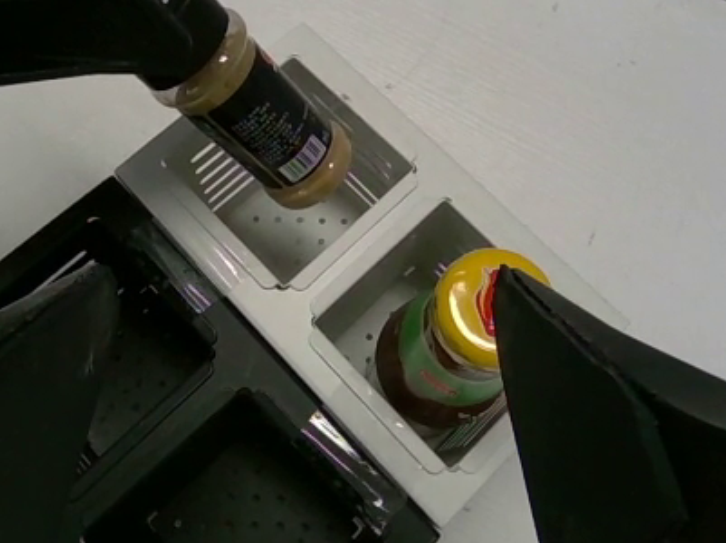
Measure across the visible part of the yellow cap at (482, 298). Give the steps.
True span ≈ 3.2 cm
Edge pixels: (451, 349), (513, 251)
Span in the image = √((513 − 451)² + (349 − 251)²) = 116 px
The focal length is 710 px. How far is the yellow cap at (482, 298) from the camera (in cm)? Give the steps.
Distance = focal length × true span / span in the image = 710 × 3.2 / 116 = 19.6 cm
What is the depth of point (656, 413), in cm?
7.8
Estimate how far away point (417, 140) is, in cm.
29.9
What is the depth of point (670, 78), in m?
0.466
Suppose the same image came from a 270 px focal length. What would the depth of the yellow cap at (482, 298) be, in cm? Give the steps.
Distance = focal length × true span / span in the image = 270 × 3.2 / 116 = 7.4 cm
